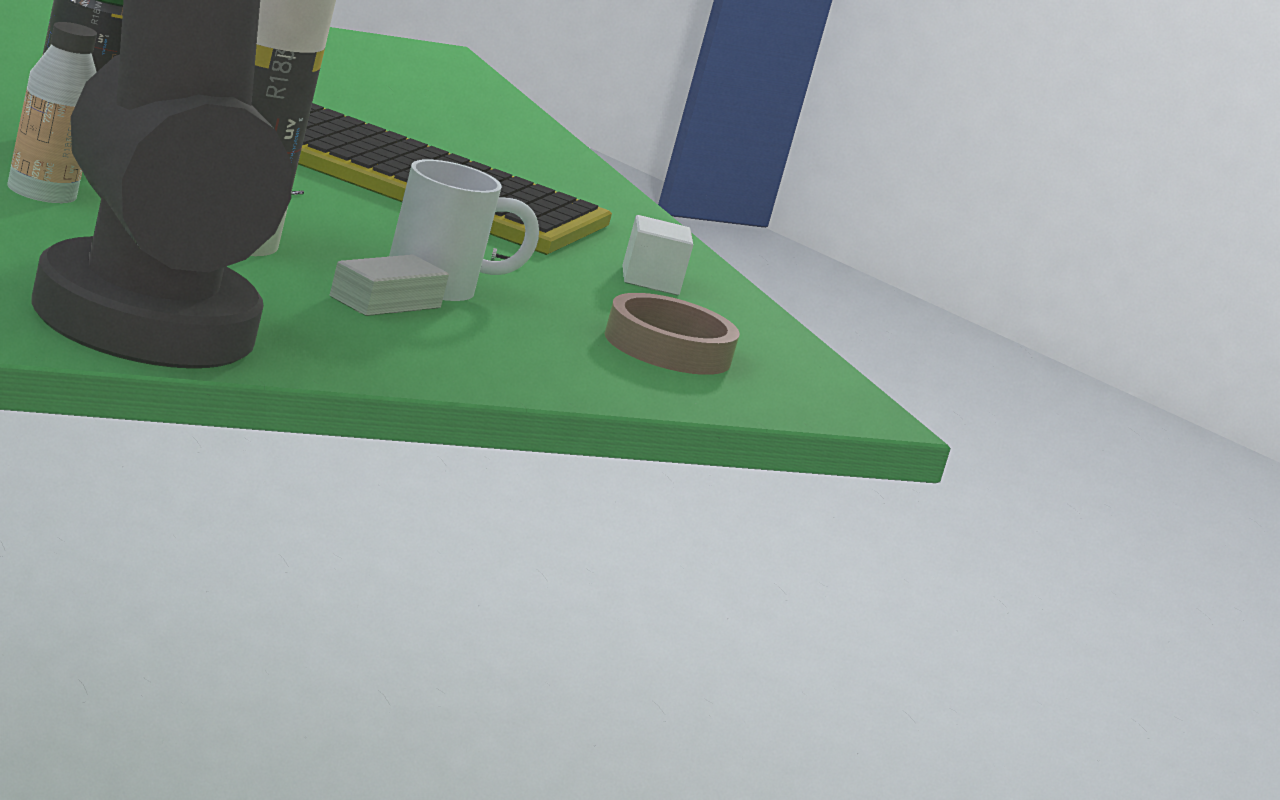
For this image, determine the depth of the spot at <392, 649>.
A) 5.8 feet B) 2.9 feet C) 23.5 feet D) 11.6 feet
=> D) 11.6 feet
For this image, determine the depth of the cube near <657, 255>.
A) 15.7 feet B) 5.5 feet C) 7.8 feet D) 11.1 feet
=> C) 7.8 feet
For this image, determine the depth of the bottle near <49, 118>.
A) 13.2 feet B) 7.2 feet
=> B) 7.2 feet
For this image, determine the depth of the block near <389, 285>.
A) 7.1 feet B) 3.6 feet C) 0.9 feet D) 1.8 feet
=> A) 7.1 feet
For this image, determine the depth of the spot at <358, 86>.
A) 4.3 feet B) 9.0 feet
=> B) 9.0 feet
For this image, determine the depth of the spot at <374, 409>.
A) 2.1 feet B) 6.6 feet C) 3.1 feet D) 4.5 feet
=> B) 6.6 feet
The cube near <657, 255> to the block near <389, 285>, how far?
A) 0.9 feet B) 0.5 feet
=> A) 0.9 feet
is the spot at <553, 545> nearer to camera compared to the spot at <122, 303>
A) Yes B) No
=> B) No
